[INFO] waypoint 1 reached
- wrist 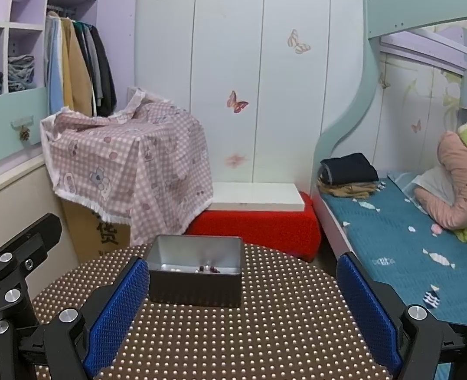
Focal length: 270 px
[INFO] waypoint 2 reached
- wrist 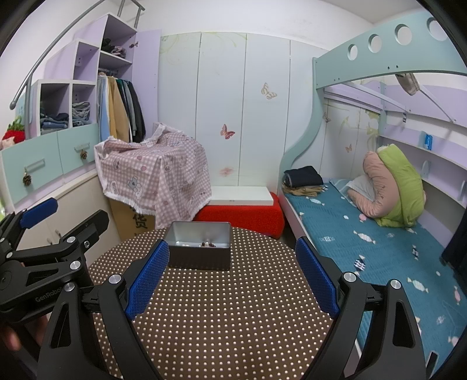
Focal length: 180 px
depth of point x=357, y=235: about 90.0 centimeters
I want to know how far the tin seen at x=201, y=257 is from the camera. about 35.7 centimeters
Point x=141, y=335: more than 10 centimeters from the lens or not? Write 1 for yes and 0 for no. 1
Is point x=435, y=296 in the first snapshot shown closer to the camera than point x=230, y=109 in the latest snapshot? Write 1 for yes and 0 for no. 1
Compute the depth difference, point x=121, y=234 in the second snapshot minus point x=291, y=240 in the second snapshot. about -40.2 centimeters
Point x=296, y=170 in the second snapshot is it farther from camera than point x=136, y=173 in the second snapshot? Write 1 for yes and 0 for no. 1
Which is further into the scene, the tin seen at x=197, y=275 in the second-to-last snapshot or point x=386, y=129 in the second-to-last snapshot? point x=386, y=129 in the second-to-last snapshot
